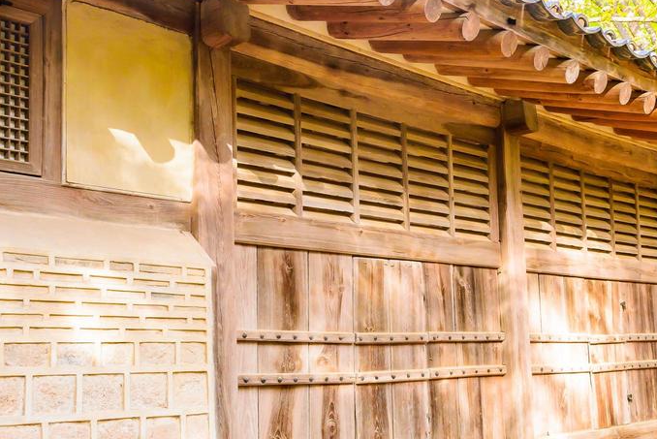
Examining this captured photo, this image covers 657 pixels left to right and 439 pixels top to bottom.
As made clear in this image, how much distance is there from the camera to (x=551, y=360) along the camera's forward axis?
5960mm

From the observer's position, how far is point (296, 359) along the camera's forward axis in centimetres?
442

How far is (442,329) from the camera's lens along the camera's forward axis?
5.16 metres

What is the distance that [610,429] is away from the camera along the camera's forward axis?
249 inches

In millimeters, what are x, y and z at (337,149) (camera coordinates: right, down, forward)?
(58, -374, 4787)

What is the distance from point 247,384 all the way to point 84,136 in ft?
4.40

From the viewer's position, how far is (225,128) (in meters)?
4.22

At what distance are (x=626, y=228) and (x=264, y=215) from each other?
369cm

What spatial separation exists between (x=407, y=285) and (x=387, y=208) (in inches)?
17.8

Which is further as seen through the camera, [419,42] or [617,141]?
[617,141]

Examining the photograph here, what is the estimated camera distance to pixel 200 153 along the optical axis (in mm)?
4111

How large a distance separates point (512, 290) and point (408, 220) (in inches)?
38.3

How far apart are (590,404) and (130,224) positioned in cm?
387

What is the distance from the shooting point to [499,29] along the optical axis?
164 inches

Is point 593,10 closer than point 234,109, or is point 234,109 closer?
point 234,109

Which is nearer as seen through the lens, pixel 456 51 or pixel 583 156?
pixel 456 51

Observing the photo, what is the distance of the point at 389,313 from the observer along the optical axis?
193 inches

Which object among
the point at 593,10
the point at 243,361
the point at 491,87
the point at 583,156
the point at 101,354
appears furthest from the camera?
the point at 593,10

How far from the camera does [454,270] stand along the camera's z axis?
533 centimetres

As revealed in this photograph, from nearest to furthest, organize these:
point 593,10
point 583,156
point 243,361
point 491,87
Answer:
1. point 243,361
2. point 491,87
3. point 583,156
4. point 593,10

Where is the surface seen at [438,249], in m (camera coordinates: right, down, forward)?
(0.66, 0.18, 5.21)

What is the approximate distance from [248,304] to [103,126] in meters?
1.06

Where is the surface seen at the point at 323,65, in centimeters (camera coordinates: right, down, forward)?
(-2, -81, 468)
